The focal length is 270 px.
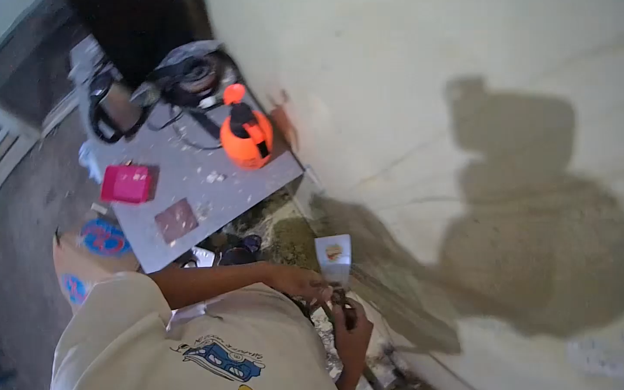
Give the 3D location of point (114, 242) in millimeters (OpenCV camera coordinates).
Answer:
(-711, 171, 753)

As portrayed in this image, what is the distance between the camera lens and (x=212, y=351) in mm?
193

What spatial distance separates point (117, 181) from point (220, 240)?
0.648 meters

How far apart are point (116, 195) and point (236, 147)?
476mm

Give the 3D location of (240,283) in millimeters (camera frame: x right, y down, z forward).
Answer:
(-116, 143, 404)

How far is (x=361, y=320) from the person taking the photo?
41.8 cm

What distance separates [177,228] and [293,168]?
40.6 cm

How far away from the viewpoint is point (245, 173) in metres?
0.793

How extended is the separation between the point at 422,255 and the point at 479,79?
1.151 feet

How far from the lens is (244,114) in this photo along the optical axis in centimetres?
53.0

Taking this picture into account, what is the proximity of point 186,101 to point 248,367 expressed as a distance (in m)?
0.832

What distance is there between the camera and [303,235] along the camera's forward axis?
1413 mm

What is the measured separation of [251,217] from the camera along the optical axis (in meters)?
1.394

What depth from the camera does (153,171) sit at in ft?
2.385

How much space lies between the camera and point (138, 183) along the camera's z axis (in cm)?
71.2

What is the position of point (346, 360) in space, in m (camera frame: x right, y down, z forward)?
(0.062, 0.291, 0.401)

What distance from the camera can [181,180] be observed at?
0.761 metres
